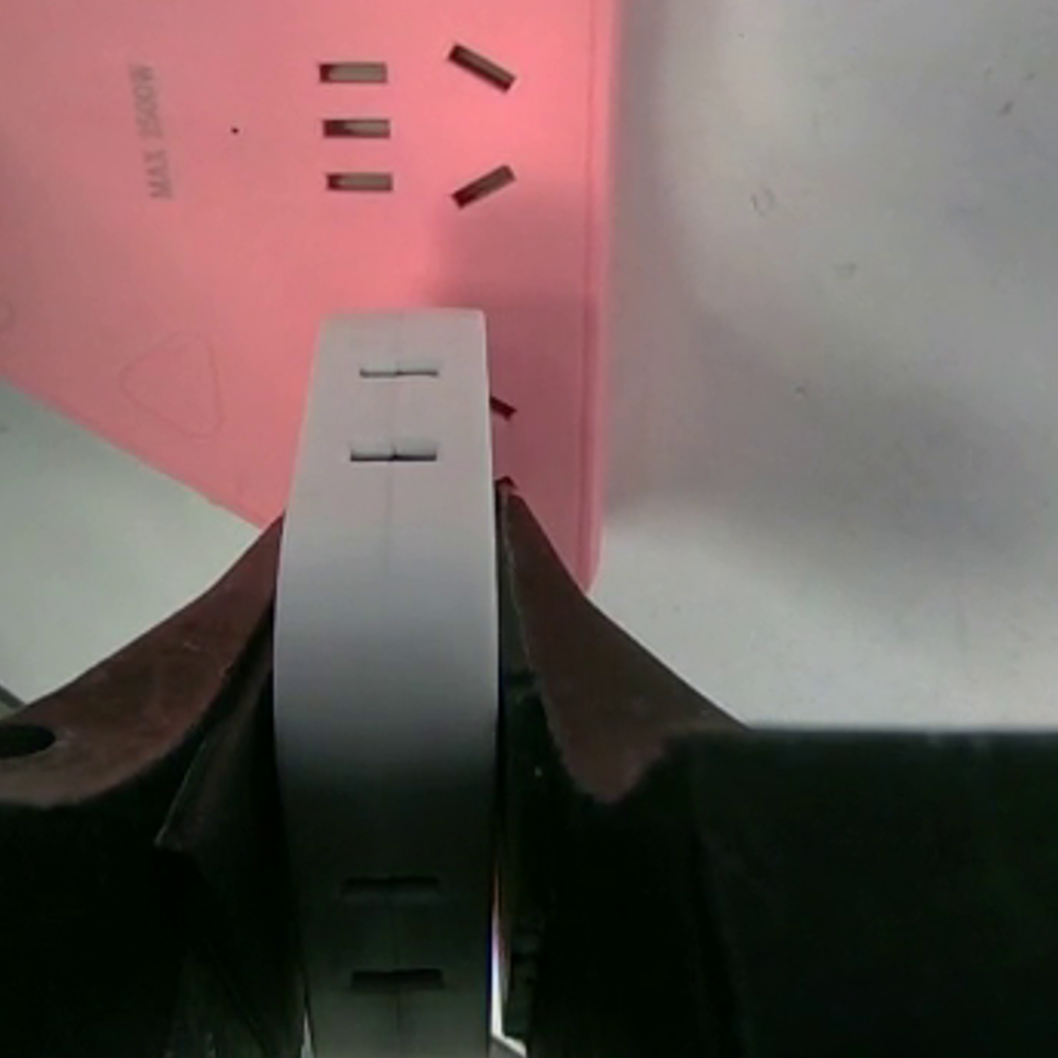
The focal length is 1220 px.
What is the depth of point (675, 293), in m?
0.17
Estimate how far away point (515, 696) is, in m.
0.09
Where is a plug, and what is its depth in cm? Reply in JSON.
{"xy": [395, 410], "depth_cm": 11.3}
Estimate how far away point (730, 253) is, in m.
0.17
